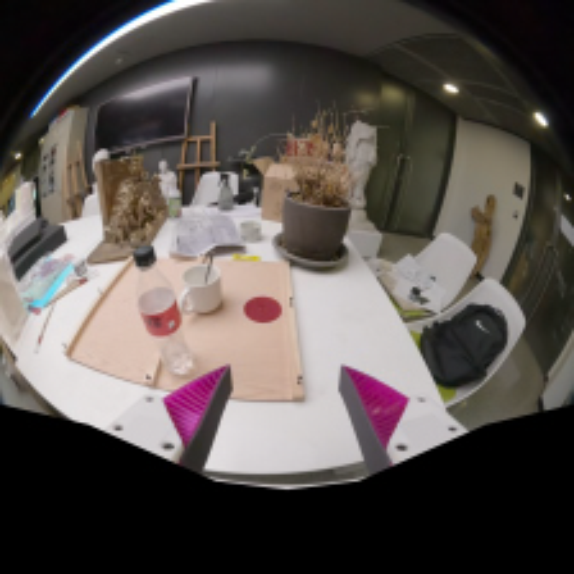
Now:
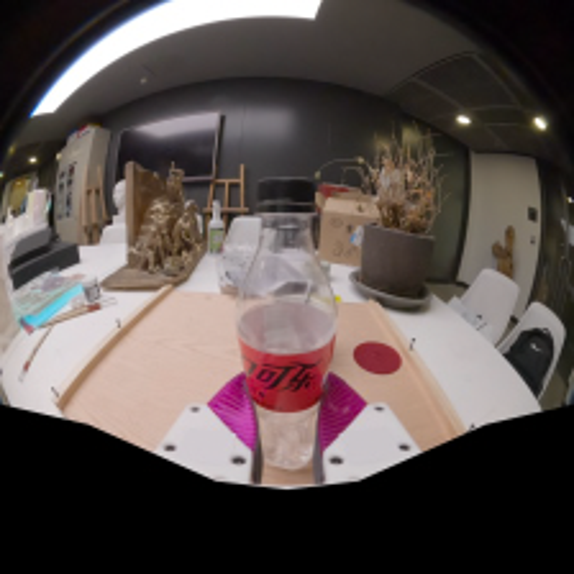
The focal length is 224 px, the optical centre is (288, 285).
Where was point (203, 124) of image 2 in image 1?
[176, 88]
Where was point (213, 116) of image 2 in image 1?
[186, 80]
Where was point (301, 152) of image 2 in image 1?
[272, 107]
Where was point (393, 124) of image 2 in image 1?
[373, 83]
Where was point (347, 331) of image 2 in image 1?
[249, 286]
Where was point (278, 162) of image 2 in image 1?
[249, 117]
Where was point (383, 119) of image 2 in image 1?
[362, 77]
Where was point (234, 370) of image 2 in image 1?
hidden
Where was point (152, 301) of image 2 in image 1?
[121, 271]
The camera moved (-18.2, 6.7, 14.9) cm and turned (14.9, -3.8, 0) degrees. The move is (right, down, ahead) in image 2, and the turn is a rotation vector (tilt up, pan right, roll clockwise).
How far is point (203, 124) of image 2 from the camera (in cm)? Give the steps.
Same point in image 1: (176, 88)
Lens distortion: too large to triangulate
Depth ≈ 193.4 cm
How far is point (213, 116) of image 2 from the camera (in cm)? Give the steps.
Same point in image 1: (186, 80)
Lens distortion: too large to triangulate
Depth ≈ 191.2 cm
